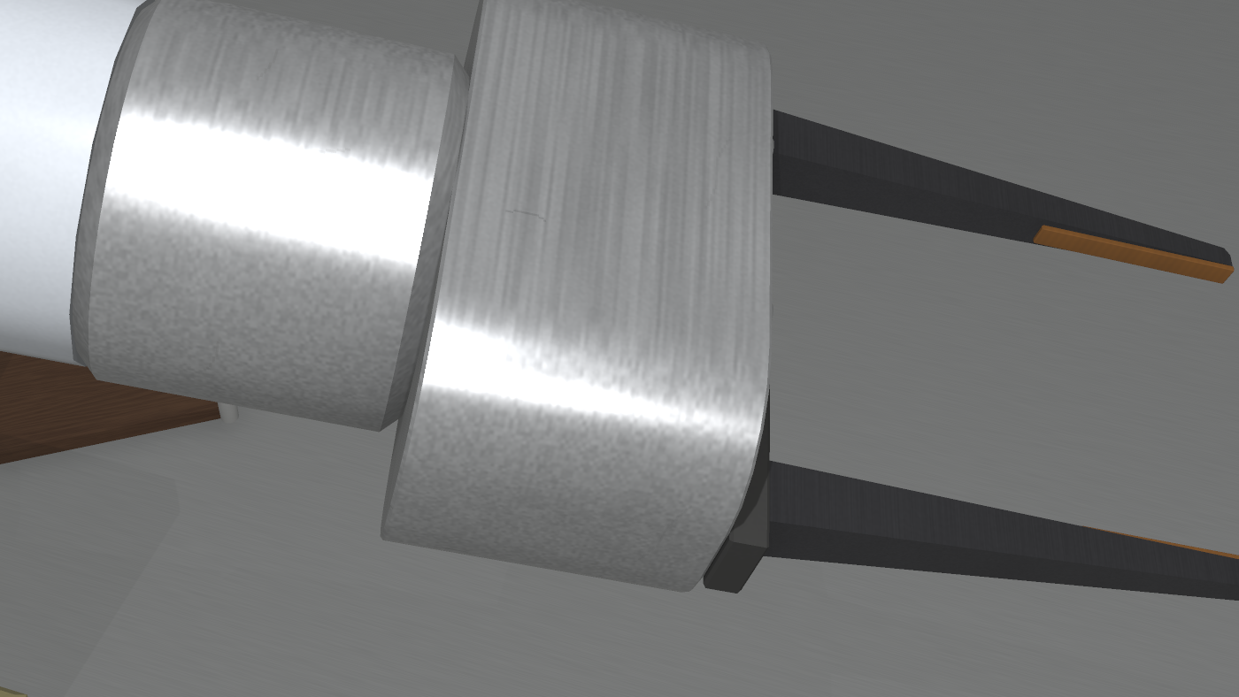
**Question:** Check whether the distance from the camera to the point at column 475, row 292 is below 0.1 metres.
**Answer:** no

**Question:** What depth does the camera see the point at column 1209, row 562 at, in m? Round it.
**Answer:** 0.26 metres

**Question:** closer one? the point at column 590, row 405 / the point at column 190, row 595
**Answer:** the point at column 590, row 405

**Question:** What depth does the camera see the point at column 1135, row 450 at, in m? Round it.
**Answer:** 1.64 metres

